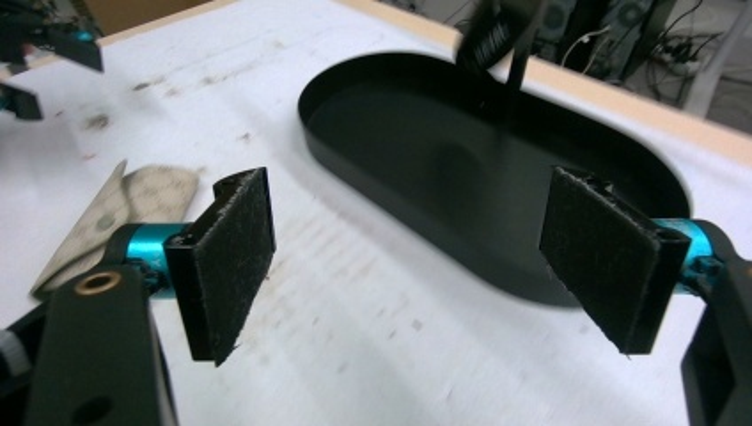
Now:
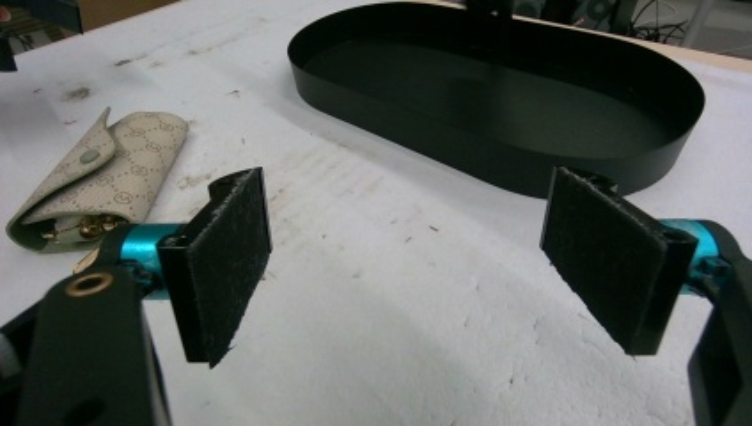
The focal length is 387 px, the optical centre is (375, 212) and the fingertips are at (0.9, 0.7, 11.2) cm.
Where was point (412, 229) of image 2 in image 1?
[397, 323]
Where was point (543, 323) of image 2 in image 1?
out of view
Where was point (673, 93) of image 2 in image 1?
[666, 190]
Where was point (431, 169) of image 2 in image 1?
[422, 254]
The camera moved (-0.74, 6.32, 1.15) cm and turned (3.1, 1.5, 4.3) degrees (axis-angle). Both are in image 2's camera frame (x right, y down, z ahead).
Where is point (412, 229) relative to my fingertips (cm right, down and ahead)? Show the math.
In image 1: (397, 323)
Lens distortion: small
Corrected for the turn = (397, 323) rotated by (-3.1, -1.5, -4.3) degrees = (396, 344)
Shift in y = 344 - 229 = 115 px
Pixels from centre = 344 - 212 = 132 px
Depth = (focal length * move down - pixels from centre * move ahead) / shift = (387 * 6.32 - 132 * 1.15) / 115 = (2445.84 - 151.8) / 115 = 2294.04 / 115 = 19.9 cm
Right of the camera = (x - centre x) * depth / focal length = (412 - 375) * 19.9 / 387 = 1.9 cm
Down from the camera = (y - centre y) * depth / focal length = (229 - 212) * 19.9 / 387 = 0.9 cm
From the fingertips = (right, down, depth) - fingertips = (1.9, 0.9, 19.9) - (0.9, 0.7, 11.2) = (1.0, 0.2, 8.7) cm
Between the fingers? no
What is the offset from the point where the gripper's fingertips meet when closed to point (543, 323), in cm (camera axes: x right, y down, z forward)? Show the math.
In image 1: out of view, so can't triangulate
Depth ~ 15.6 cm
Right of the camera = (x - centre x) * depth / focal length = (543 - 375) * 15.6 / 387 = 6.8 cm
Down from the camera = (y - centre y) * depth / focal length = (323 - 212) * 15.6 / 387 = 4.5 cm
From the fingertips = (right, down, depth) - fingertips = (6.8, 4.5, 15.6) - (0.9, 0.7, 11.2) = (5.9, 3.8, 4.4) cm
Between the fingers? no
